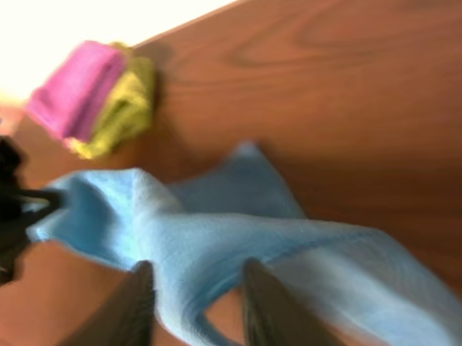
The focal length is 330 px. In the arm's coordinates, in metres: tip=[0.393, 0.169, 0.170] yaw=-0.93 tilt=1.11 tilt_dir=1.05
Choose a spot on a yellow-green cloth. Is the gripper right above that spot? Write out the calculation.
Yellow-green cloth: pixel (123, 121)
Where the gripper would land: (356, 323)
Offset right in the picture ≈ -0.247 m
Offset up in the picture ≈ 0.270 m
Picture right, in the arm's axes = (cos(yaw), sin(yaw)) = (cos(-0.93), sin(-0.93)) = (0.598, -0.802)
Picture up, in the arm's axes = (-sin(yaw), cos(yaw)) = (0.802, 0.598)
Move = offset right × picture right + offset up × picture up = -0.247 × (0.598, -0.802) + 0.270 × (0.802, 0.598) = (0.069, 0.360) m
Target = tip + move = (0.393, 0.169) + (0.069, 0.360) = (0.462, 0.529) m
Distance to move = √(0.069² + 0.360²) = 0.367 m
Lined up (within 0.02 m)? 0.367 ≥ 0.02, so no
